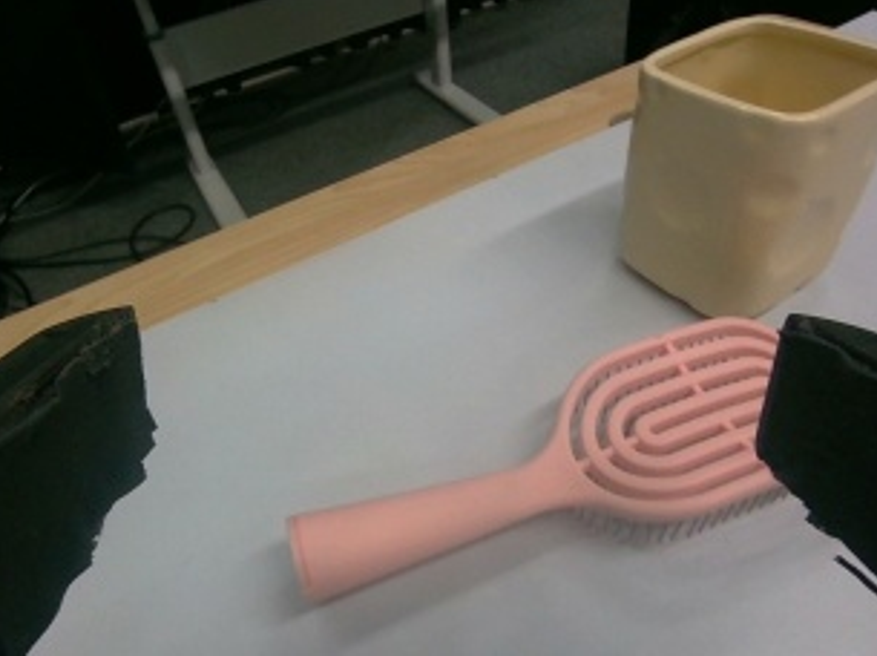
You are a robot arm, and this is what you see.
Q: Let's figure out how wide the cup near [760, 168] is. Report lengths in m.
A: 0.109
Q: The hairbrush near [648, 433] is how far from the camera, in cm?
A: 23.0
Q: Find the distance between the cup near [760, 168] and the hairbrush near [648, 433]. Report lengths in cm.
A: 11.2
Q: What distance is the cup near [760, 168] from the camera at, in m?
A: 0.241
